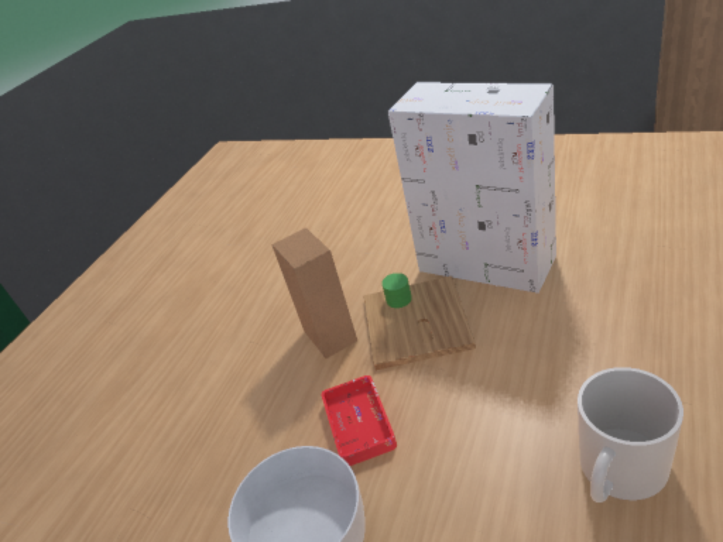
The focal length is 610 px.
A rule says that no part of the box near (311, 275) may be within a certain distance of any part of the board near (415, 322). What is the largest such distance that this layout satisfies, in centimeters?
1.6
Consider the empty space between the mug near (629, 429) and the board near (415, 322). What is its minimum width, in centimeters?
15.7
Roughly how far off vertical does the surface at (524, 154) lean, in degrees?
0
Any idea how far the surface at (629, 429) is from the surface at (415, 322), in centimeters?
25.8
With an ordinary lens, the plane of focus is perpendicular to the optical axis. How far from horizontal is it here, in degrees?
53
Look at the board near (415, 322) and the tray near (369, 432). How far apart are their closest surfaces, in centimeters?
2.1
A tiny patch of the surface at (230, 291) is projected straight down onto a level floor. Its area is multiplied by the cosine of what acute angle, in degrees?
0
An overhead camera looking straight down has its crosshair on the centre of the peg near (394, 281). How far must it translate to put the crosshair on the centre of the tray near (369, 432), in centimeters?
18.2
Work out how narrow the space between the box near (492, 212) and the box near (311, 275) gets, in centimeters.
12.8
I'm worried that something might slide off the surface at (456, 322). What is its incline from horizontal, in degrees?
0
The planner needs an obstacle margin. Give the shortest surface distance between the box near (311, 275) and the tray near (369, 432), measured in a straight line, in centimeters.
6.1
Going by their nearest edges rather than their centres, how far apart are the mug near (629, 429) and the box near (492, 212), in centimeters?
19.8
